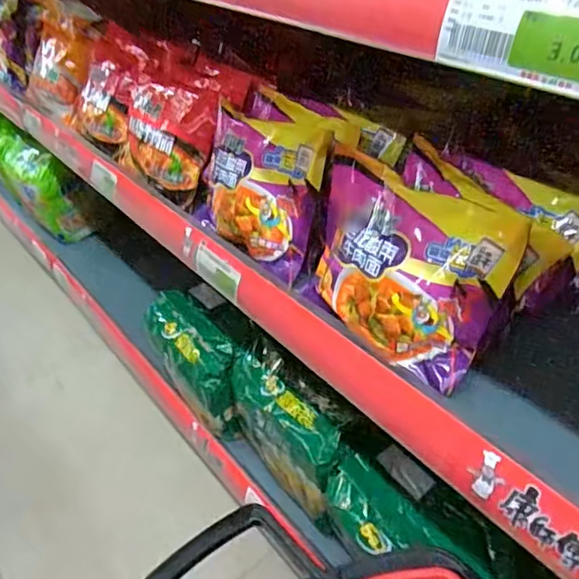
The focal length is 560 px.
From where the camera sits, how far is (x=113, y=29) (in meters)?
0.78

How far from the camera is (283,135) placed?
519 millimetres

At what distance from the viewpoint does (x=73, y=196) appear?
1.08m

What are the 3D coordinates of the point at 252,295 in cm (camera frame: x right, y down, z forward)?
(-3.8, 0.6, 56.6)

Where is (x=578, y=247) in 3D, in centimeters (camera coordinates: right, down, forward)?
(22.0, -3.2, 42.3)

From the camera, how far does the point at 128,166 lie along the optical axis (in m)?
0.71

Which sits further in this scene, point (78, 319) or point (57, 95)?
point (78, 319)

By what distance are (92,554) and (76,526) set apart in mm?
56

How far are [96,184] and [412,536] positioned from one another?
60.2cm

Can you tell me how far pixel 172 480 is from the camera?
1003 mm

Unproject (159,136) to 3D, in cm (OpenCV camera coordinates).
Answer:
(-14.9, -17.5, 63.7)

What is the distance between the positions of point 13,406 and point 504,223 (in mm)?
928

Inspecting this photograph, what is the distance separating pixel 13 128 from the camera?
1060 millimetres

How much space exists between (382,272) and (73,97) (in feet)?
2.08

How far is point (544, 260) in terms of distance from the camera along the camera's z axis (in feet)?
1.34

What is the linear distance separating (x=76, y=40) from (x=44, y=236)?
1.434ft

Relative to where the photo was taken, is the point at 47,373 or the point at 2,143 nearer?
the point at 47,373

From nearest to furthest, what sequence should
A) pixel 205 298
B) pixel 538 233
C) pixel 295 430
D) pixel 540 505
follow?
pixel 540 505 → pixel 538 233 → pixel 295 430 → pixel 205 298

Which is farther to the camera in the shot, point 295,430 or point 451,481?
point 295,430

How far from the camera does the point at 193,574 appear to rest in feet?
2.62

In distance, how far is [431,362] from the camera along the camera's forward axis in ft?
1.44

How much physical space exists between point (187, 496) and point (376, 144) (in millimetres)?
724

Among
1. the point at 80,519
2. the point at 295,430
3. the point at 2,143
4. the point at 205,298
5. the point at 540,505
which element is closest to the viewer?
the point at 540,505
